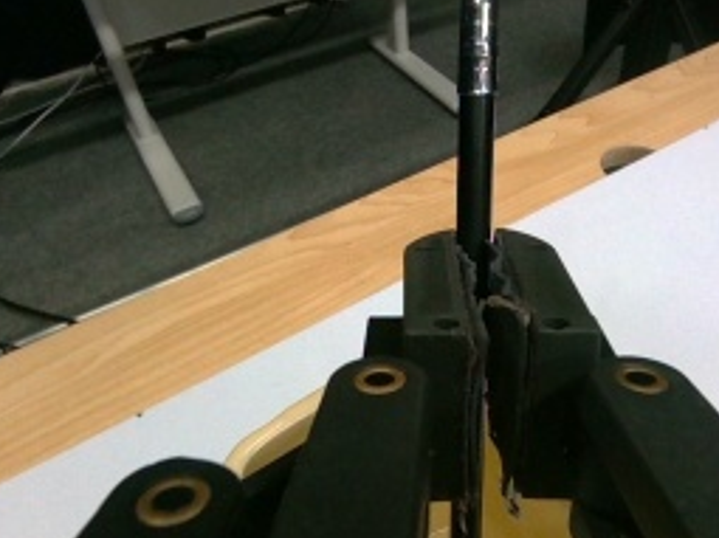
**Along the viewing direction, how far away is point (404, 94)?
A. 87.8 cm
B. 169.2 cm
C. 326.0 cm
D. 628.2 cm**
B. 169.2 cm

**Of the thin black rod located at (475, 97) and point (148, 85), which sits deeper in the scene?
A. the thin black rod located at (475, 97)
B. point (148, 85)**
B. point (148, 85)

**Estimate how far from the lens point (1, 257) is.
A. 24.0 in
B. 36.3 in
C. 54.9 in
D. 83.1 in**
C. 54.9 in

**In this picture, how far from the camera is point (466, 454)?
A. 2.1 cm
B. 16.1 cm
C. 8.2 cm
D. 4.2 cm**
C. 8.2 cm

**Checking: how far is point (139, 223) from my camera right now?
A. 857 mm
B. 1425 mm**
B. 1425 mm

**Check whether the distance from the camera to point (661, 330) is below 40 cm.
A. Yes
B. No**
A. Yes

